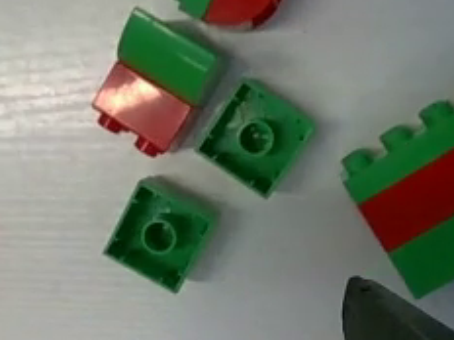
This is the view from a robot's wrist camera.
> Along the camera's left-right direction, which way would the small green lego @ (165, 57) have to move to get closer to the small green plastic brick @ (257, 137): right or left?
right
> If the image were rotated 180 degrees, which side of the small green lego @ (165, 57) would the small green plastic brick @ (257, 137) be on, right or left?
left
